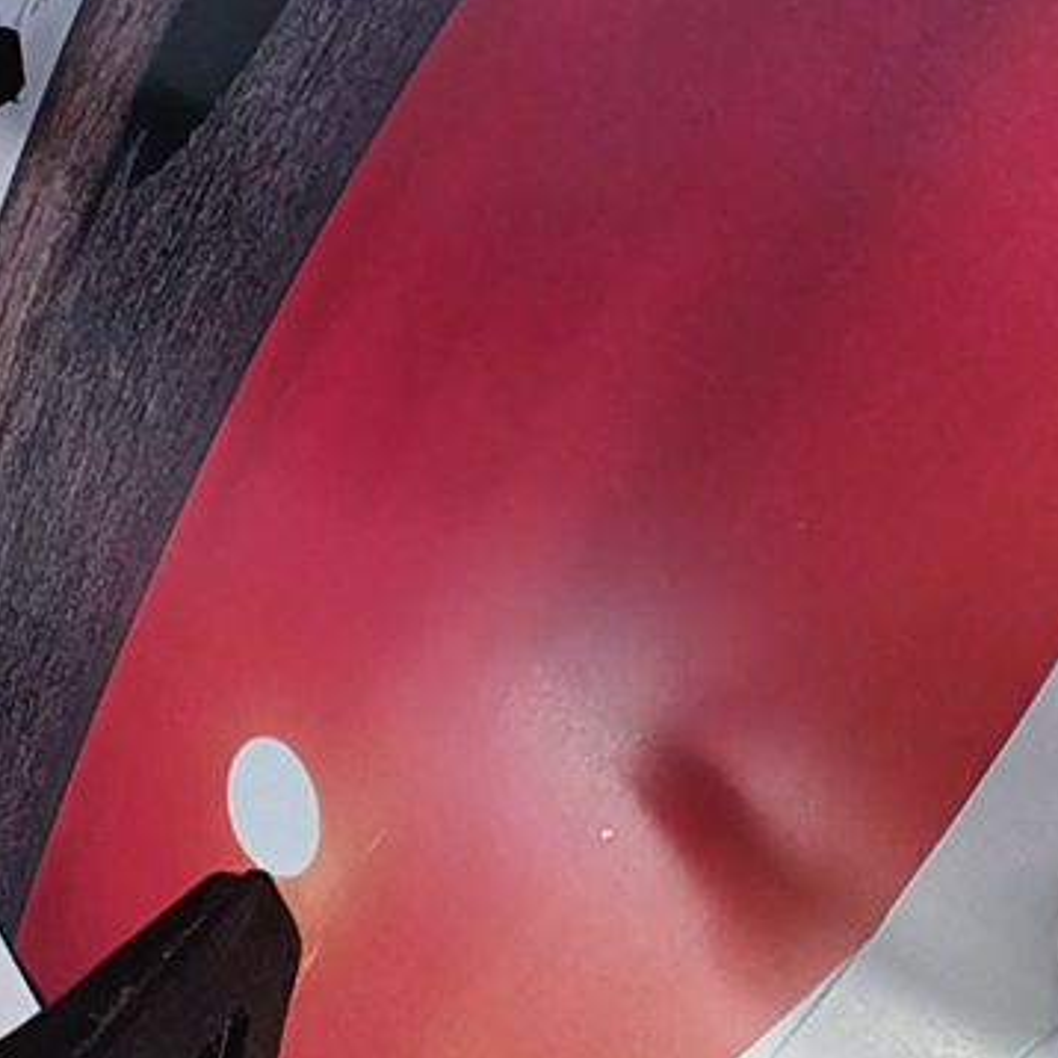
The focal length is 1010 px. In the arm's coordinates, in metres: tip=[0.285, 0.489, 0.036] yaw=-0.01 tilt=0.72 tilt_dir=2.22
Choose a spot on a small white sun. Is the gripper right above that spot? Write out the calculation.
Small white sun: pixel (273, 808)
Going straight down, the gripper lands at: (767, 864)
Error right in the image ≈ -0.090 m
Error up in the image ≈ -0.006 m, after correcting for the viewing angle (in raw pixels, the point is above the landing spot)
Image right, in the arm's axes = (cos(yaw), sin(yaw)) = (cos(-0.01), sin(-0.01)) = (1.000, -0.010)
Image up, in the arm's axes = (-sin(yaw), cos(yaw)) = (0.010, 1.000)
Move = error right × image right + error up × image up = -0.090 × (1.000, -0.010) + (-0.006) × (0.010, 1.000) = (-0.090, -0.005) m
New position = tip + move = (0.285, 0.489) + (-0.090, -0.005) = (0.195, 0.484) m
Distance to move = √((-0.090)² + (-0.005)²) = 0.090 m
Lined up (within 0.02 m)? 0.090 ≥ 0.02, so no
